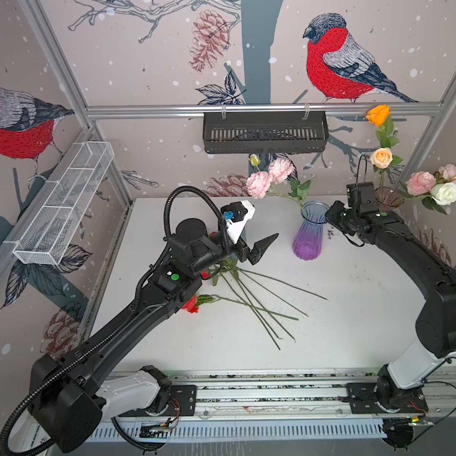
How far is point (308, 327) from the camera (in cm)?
89.0
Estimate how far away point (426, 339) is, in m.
0.499
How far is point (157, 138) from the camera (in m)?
1.079
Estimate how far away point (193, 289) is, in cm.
55.5
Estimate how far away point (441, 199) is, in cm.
67.4
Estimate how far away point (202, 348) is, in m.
0.844
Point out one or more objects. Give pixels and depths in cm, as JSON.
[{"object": "blue purple glass vase", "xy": [307, 242], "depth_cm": 109.5}, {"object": "pink carnation stem", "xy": [421, 183], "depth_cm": 82.9}, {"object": "black hanging wire basket", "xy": [242, 134], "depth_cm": 109.7}, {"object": "white wire mesh basket", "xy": [84, 166], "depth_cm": 91.9}]
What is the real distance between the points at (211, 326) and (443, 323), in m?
0.625
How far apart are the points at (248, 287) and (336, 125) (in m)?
0.674
